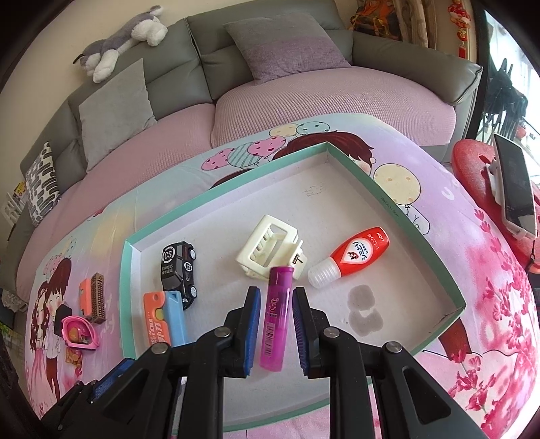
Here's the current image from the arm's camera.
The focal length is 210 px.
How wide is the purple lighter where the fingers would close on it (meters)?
0.016 m

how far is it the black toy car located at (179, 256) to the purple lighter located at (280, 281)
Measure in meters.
0.109 m

